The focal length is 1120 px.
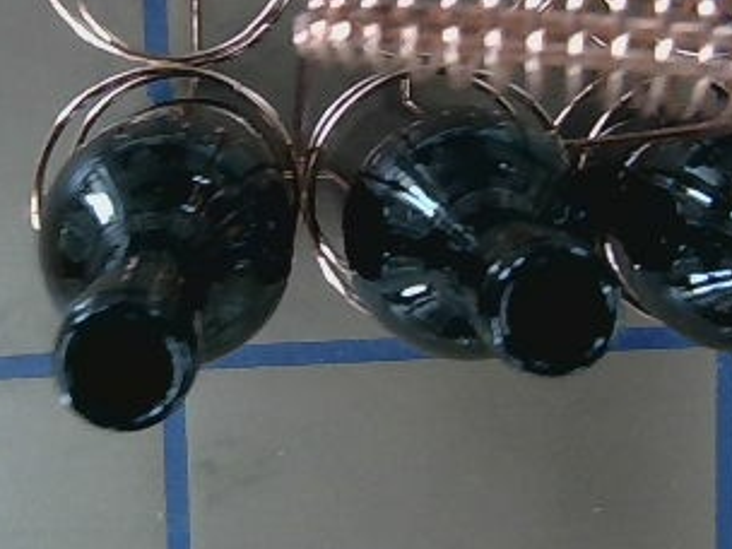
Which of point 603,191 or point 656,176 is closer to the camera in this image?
point 656,176

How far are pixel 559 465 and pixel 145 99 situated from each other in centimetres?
23.7

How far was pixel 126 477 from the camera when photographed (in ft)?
1.588

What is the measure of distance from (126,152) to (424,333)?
9.5 centimetres

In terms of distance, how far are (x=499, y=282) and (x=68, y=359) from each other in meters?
0.086

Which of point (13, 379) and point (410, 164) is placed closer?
point (410, 164)

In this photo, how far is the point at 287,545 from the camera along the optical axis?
1.619 feet

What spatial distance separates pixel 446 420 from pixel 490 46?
356mm

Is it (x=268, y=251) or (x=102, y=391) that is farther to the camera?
(x=268, y=251)

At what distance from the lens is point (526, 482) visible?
49.6 cm

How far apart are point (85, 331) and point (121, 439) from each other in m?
0.278

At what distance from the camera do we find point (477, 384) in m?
0.488

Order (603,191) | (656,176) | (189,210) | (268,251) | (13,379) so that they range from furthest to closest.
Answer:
(13,379) → (603,191) → (656,176) → (268,251) → (189,210)

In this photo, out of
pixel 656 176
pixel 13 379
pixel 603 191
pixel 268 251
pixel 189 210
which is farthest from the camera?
pixel 13 379

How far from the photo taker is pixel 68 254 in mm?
300

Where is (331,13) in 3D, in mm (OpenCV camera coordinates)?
(-5, -36, 151)

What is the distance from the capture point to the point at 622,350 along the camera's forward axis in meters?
0.490

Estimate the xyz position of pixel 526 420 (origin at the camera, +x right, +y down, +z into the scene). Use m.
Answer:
(0.069, 0.062, 0.492)

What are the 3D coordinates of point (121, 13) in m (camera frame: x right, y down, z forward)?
(-0.101, -0.107, 0.451)

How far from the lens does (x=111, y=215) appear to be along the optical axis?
0.288 metres

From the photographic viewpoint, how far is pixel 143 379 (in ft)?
0.714

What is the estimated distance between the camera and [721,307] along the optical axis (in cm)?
31.4
